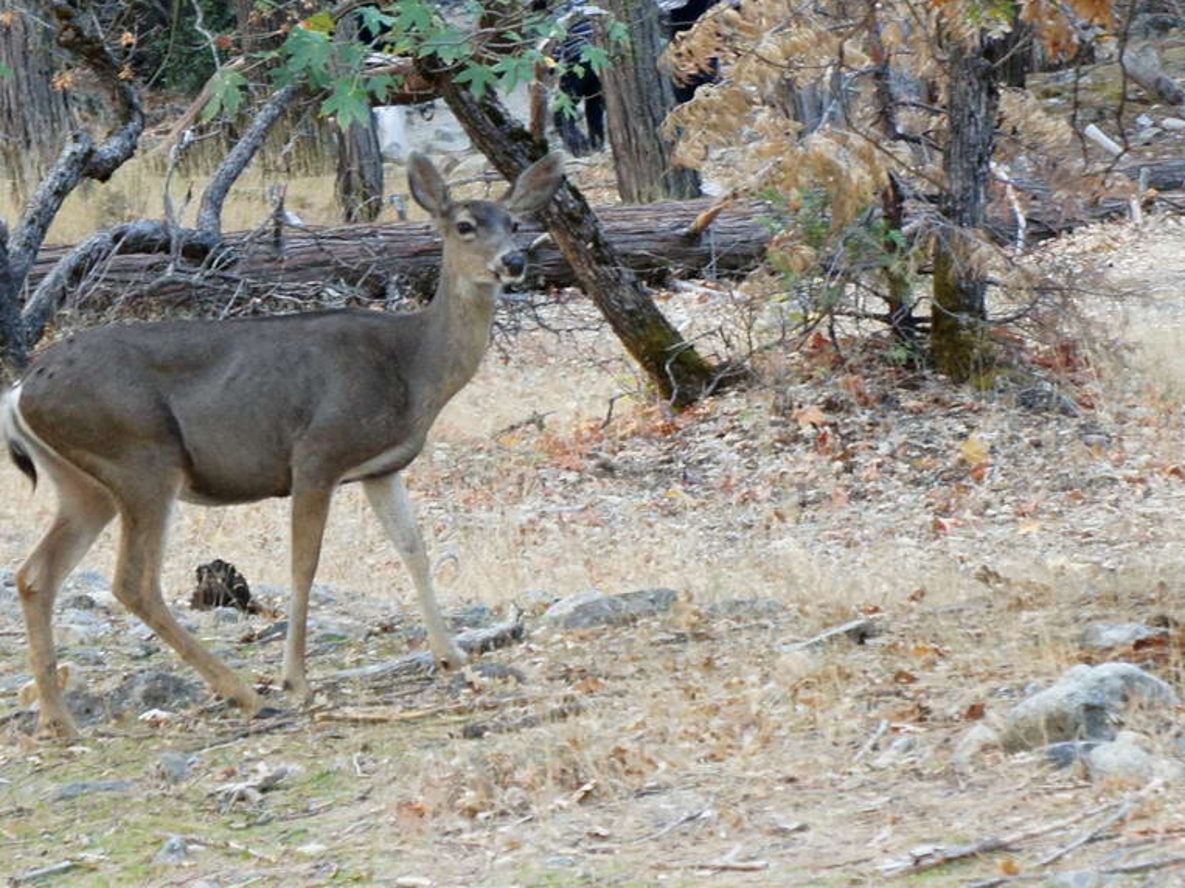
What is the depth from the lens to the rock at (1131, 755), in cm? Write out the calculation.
Edge pixels: (1083, 760), (1178, 770)
Physical size parallel to the image plane ~ 22.6 cm
Size in pixels = sqrt((1178 - 1083)**2 + (770 - 760)**2) = 96 px
Focal length ~ 4410 px
Distance = focal length * physical size / size in pixels = 4410 * 22.6 / 96 = 1038.2 cm
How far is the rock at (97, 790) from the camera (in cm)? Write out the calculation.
Edge pixels: (52, 794), (132, 783)
Physical size parallel to the image plane ~ 23.6 cm
Size in pixels = sqrt((132 - 52)**2 + (794 - 783)**2) = 81 px
Distance = focal length * physical size / size in pixels = 4410 * 23.6 / 81 = 1284.9 cm
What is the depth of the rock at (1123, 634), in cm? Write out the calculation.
Edge pixels: (1081, 633), (1163, 633)
Physical size parallel to the image plane ~ 24.9 cm
Size in pixels = 1163 - 1081 = 82 px
Distance = focal length * physical size / size in pixels = 4410 * 24.9 / 82 = 1339.1 cm
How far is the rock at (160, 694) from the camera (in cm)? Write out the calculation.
Edge pixels: (107, 697), (200, 688)
Physical size parallel to the image plane ~ 31.5 cm
Size in pixels = sqrt((200 - 107)**2 + (697 - 688)**2) = 93 px
Distance = focal length * physical size / size in pixels = 4410 * 31.5 / 93 = 1493.7 cm
